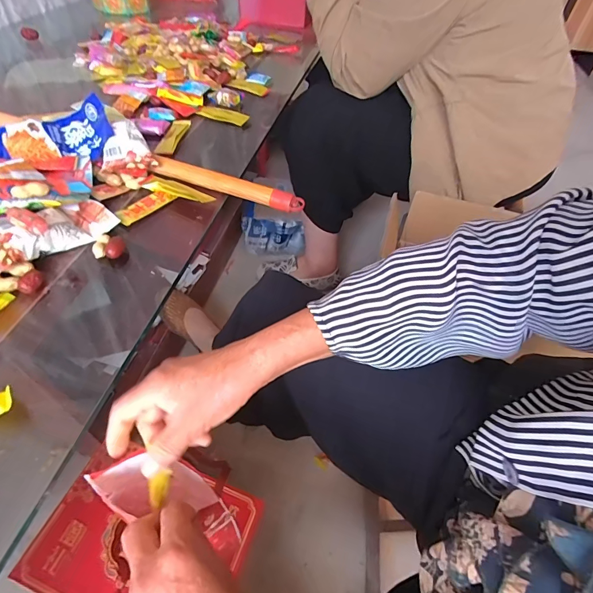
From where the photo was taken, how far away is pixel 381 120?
2.532 ft

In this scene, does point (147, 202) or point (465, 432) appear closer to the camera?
point (465, 432)

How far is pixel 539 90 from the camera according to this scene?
640mm

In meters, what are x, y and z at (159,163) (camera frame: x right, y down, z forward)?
(-0.198, -0.194, 0.527)

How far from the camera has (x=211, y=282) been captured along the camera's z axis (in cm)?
110.4

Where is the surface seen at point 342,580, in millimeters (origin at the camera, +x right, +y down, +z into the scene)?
(80, 500, 640)

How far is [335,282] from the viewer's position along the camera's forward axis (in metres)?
1.031

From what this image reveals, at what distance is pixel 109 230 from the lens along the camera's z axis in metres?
0.463

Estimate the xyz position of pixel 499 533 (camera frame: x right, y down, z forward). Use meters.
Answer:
(0.146, 0.170, 0.261)

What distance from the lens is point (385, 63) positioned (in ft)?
2.213

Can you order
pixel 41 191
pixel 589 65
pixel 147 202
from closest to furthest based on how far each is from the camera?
1. pixel 41 191
2. pixel 147 202
3. pixel 589 65

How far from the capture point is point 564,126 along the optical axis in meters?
0.671

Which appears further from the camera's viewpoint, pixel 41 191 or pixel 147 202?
pixel 147 202

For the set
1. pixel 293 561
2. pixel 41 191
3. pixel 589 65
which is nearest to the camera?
pixel 41 191

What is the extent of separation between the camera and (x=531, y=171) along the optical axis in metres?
0.716

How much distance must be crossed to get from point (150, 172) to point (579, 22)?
2120 mm

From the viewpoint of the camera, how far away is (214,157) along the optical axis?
3.449ft

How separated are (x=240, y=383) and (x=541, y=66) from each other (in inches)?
28.55

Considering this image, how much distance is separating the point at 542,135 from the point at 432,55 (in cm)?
25.9

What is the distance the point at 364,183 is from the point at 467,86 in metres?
0.289

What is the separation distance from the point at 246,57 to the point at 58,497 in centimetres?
107.6

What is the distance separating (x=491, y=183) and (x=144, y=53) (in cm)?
81.3

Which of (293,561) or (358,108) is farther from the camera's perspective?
(358,108)
